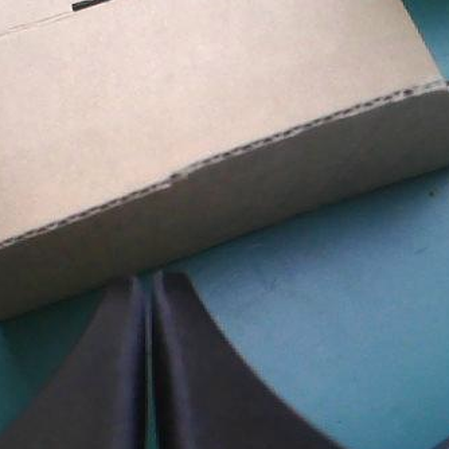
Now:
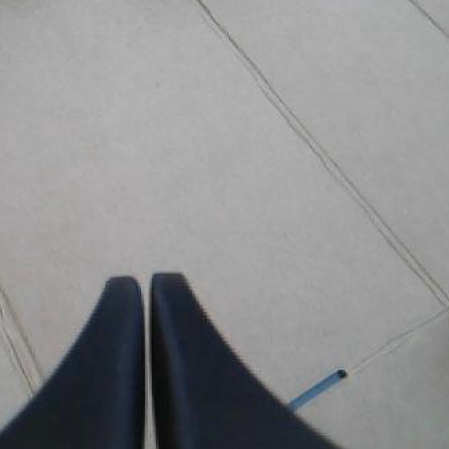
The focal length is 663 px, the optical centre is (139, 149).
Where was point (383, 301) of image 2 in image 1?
[393, 23]
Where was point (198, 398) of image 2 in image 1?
on the gripper
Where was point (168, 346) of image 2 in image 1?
on the gripper
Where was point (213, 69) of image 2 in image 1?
out of view
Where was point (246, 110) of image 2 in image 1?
out of view
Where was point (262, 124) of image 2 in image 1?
out of view
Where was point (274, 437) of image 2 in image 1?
on the gripper
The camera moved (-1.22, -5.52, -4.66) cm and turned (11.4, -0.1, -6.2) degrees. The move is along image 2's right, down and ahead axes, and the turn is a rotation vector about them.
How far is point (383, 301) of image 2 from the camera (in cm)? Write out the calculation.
Same point in image 1: (393, 23)
Lens distortion: small
With the camera's turn undone = (393, 23) rotated by (-11.4, 0.1, 6.2) degrees = (396, 184)
Shift in y = 184 - 301 = -117 px
Pixels from centre = 184 - 149 = 35 px
Depth = (focal length * move down - pixels from centre * move ahead) / shift = (663 * (-5.52) - 35 * (-4.66)) / (-117) = (-3659.76 - (-163.1)) / (-117) = -3496.66 / (-117) = 29.9 cm
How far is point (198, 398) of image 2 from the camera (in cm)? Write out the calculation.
Same point in image 1: it moves with the camera, so can't triangulate
Estimated depth ~ 7.7 cm
